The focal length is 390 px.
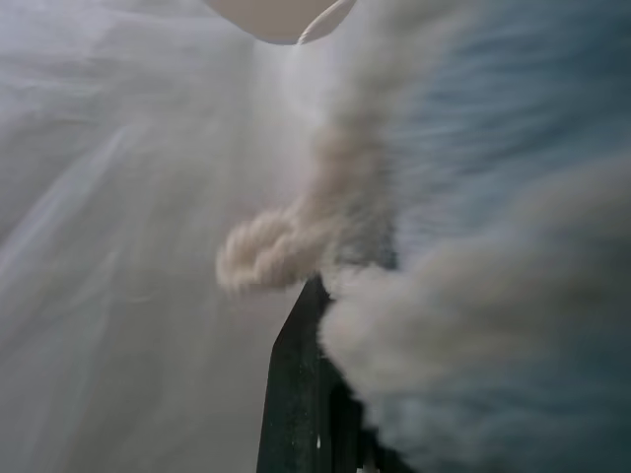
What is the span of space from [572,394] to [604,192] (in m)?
0.025

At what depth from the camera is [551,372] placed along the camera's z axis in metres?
0.047

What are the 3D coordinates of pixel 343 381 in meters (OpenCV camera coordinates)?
(0.004, 0.023, 0.061)

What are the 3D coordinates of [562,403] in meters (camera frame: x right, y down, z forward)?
(0.030, 0.020, 0.046)

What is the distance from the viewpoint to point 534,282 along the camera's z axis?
0.048 metres

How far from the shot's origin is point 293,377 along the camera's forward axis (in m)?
0.063

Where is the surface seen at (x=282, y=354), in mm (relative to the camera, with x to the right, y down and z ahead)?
(-6, 20, 66)

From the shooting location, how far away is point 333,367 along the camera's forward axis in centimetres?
6.2

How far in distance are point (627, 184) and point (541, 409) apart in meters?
0.029

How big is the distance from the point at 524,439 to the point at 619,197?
33 millimetres

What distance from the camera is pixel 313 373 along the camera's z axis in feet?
0.204

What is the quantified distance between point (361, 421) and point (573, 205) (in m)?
0.042

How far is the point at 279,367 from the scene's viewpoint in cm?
6.5

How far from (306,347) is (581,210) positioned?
0.045m

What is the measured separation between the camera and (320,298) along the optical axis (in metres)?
0.070

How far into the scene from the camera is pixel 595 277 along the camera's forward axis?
0.046 m

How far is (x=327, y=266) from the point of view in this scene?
7.0cm
